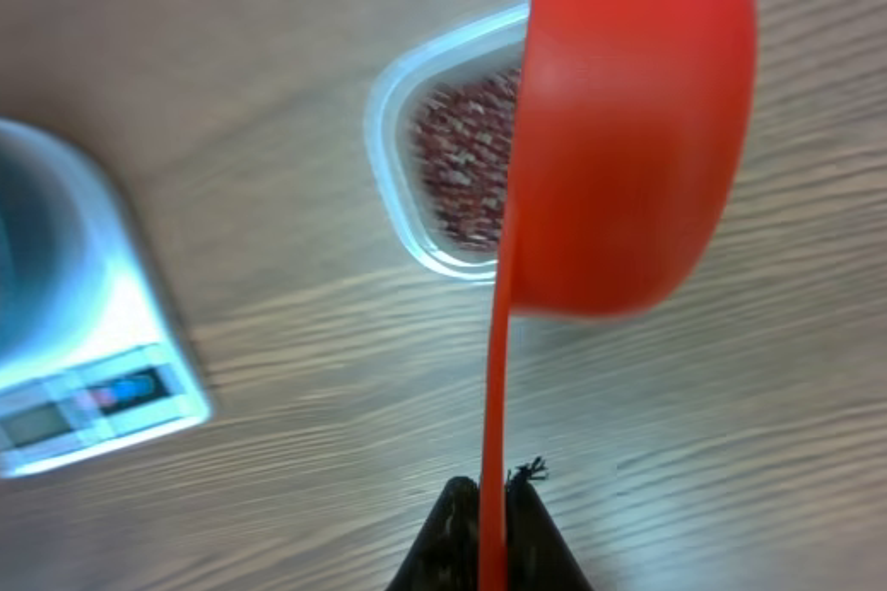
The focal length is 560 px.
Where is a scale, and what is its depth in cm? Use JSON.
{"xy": [88, 386], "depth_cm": 36.1}
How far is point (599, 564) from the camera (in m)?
0.382
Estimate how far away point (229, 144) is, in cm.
34.6
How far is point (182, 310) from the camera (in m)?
0.368
